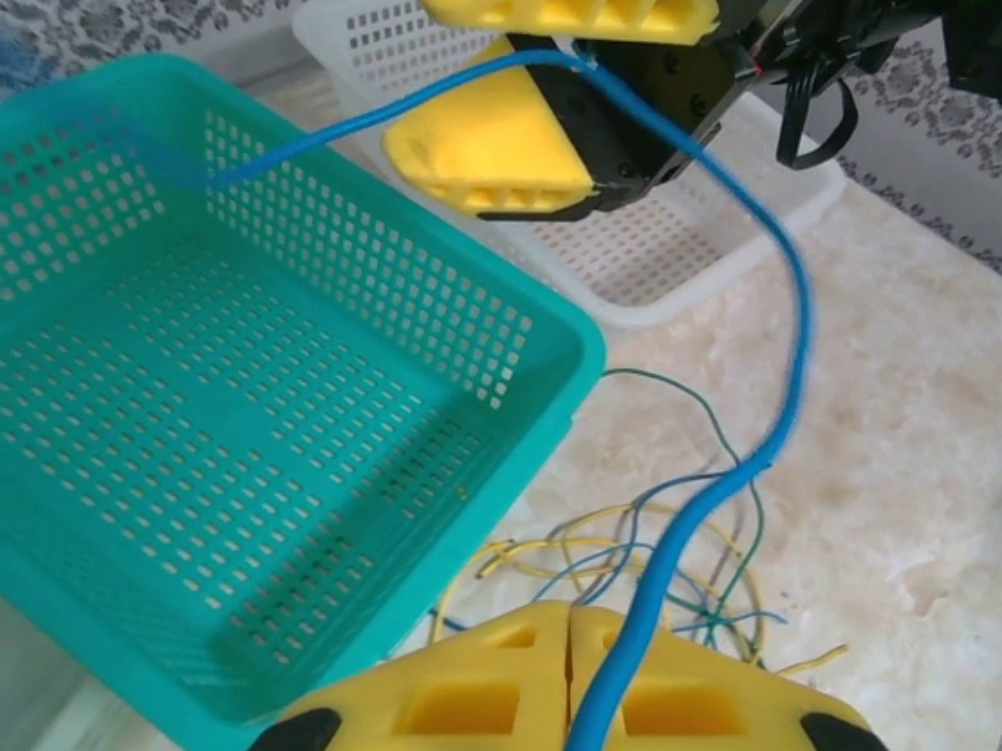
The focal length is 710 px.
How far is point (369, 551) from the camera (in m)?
0.39
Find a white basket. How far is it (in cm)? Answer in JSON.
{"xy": [636, 264], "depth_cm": 56.1}
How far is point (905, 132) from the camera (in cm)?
71.8
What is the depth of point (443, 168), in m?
0.20
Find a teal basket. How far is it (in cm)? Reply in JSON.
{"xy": [282, 392], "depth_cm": 43.6}
